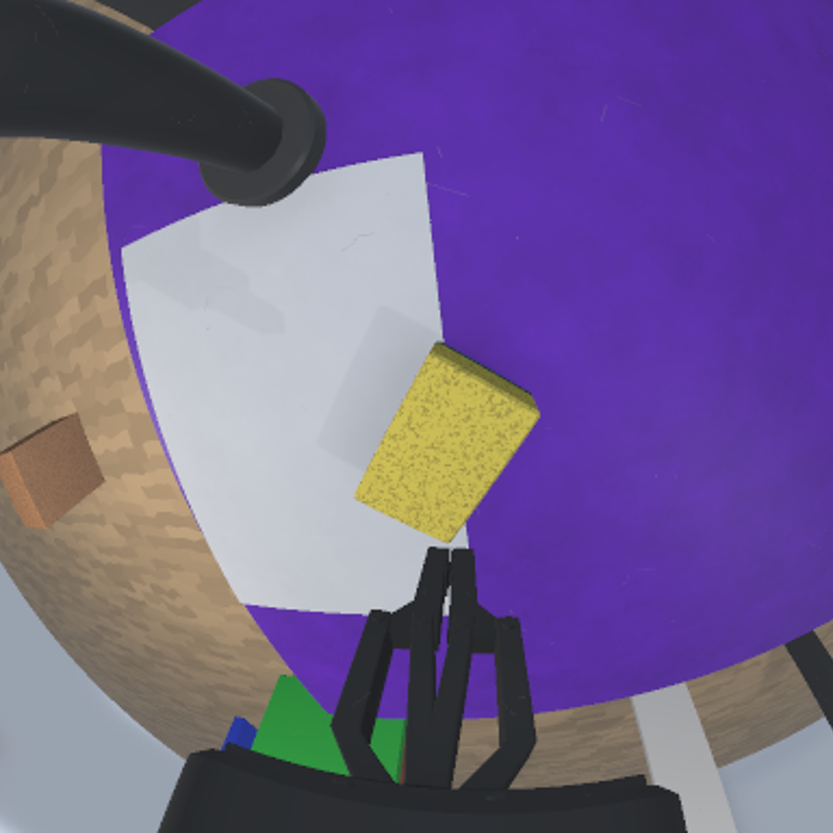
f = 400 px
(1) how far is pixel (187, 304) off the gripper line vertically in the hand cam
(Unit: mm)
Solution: up 98
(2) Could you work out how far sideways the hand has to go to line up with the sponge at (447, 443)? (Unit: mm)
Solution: left 8
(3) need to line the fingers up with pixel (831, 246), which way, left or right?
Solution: right
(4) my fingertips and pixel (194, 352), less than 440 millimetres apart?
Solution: Yes.
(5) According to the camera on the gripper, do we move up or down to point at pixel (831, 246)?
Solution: up
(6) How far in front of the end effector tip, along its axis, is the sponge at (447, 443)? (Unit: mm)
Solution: 86
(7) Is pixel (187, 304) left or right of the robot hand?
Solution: left
